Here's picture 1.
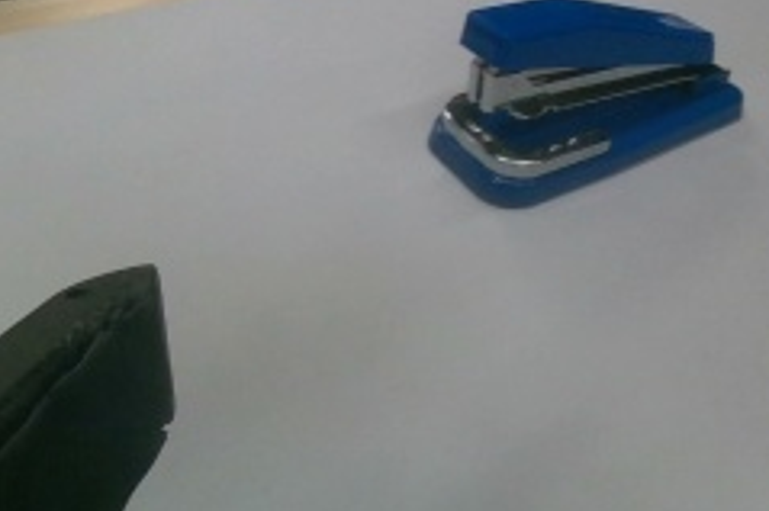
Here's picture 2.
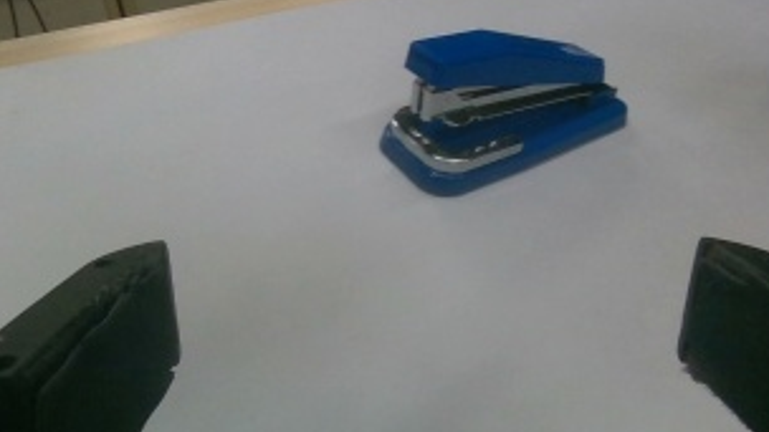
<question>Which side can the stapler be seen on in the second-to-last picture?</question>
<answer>right</answer>
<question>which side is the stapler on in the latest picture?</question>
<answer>right</answer>
